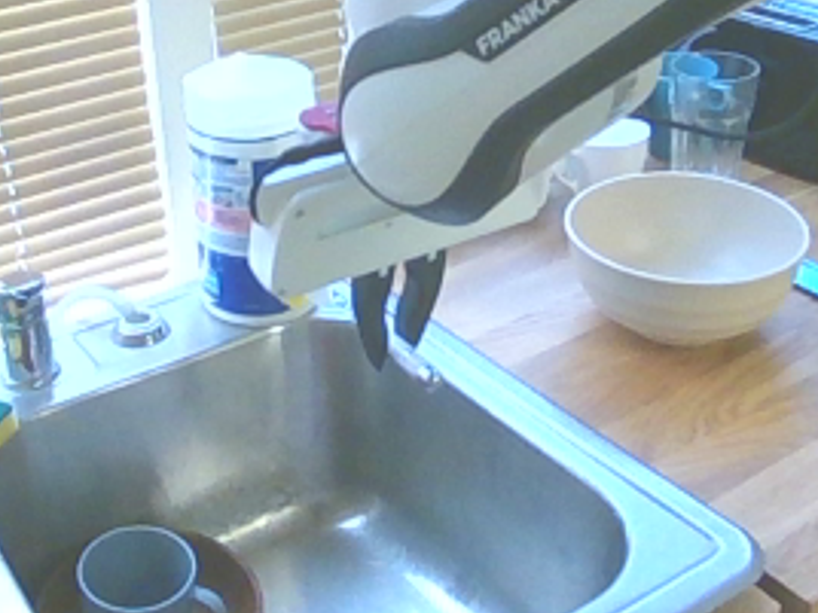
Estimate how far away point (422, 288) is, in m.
0.78
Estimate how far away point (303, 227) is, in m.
0.69
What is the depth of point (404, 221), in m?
0.73
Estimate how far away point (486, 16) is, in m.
0.49
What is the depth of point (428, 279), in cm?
78.0
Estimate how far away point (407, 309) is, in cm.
79.9
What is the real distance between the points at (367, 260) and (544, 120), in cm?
25.7
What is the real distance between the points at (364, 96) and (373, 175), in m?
0.04
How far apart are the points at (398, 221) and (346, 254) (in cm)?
3.8
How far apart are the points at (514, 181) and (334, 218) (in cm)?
18.1
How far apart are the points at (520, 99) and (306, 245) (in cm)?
23.8
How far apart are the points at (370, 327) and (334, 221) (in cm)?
12.3
